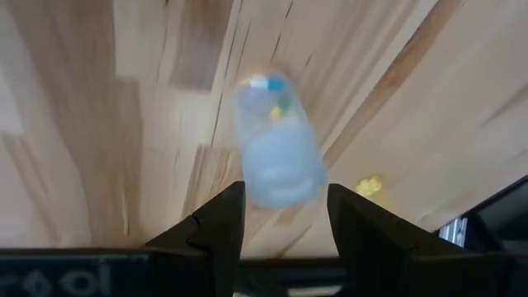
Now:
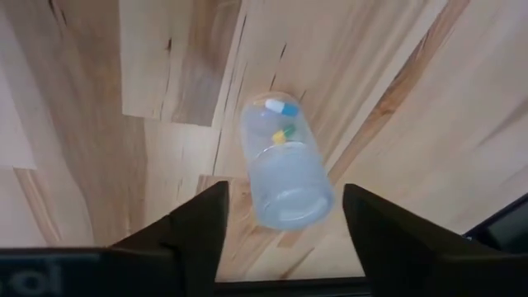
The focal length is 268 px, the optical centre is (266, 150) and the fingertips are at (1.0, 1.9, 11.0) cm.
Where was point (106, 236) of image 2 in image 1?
[102, 212]
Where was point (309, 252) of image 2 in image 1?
[306, 229]
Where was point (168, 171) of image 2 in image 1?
[165, 141]
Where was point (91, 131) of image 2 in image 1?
[82, 96]
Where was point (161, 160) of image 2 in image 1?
[157, 128]
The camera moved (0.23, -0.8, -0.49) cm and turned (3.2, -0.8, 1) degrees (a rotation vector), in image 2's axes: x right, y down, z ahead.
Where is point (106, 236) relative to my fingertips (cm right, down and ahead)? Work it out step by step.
In image 1: (102, 212)
Lens distortion: small
With the camera's turn undone = (102, 212) rotated by (-3.2, 0.8, -1) degrees = (106, 230)
Parallax in y = 230 − 236 = -6 px, too small to triangulate
Depth ≈ 20.0 cm
Right of the camera = (x − centre x) × depth ÷ focal length = (106 − 266) × 20.0 ÷ 268 = -11.9 cm
Down from the camera = (y − centre y) × depth ÷ focal length = (236 − 150) × 20.0 ÷ 268 = 6.4 cm
Offset = (right, down, depth) − fingertips = (-11.9, 6.4, 20.0) − (1.0, 1.9, 11.0) = (-12.9, 4.5, 9.0) cm
Between the fingers? no
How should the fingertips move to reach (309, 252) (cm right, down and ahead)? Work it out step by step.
In image 1: (306, 229)
Lens distortion: small
With the camera's turn undone = (306, 229) rotated by (-3.2, 0.8, -1) degrees = (312, 245)
Parallax in y = 245 − 252 = -7 px, too small to triangulate
Depth ≈ 27.3 cm
Right of the camera ≈ 4.5 cm
Down from the camera ≈ 10.3 cm
Offset = (right, down, depth) − fingertips = (4.5, 10.3, 27.3) − (1.0, 1.9, 11.0) = (3.5, 8.4, 16.3) cm
Between the fingers? no
